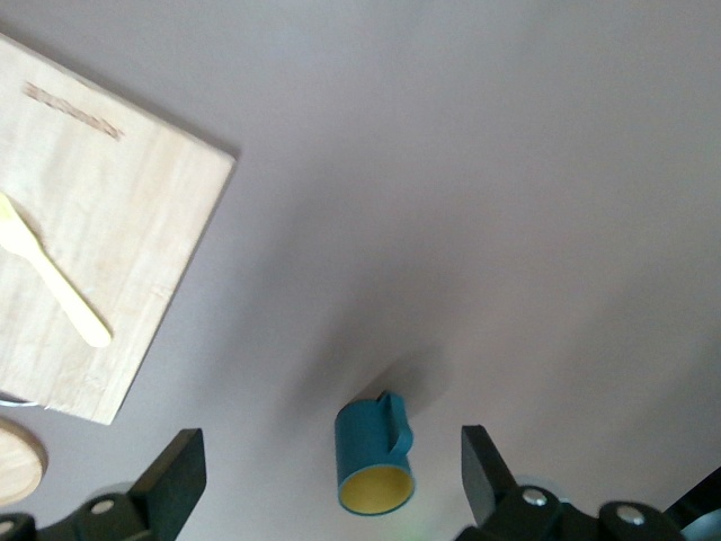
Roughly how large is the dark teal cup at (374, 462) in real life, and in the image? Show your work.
True size ≈ 11.7 cm
Edges: (372, 400), (377, 514)
Apparent size = √((377 − 372)² + (514 − 400)²) = 114 px
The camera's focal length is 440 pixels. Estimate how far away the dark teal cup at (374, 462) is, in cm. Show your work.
Distance from the camera = focal length × true size ÷ apparent size = 440 × 11.7 ÷ 114 = 45.2 cm
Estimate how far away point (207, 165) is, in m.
0.350
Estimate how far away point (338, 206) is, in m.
0.399
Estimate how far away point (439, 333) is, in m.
0.476
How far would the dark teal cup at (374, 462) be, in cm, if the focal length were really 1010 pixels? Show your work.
Distance from the camera = focal length × true size ÷ apparent size = 1010 × 11.7 ÷ 114 = 103.7 cm
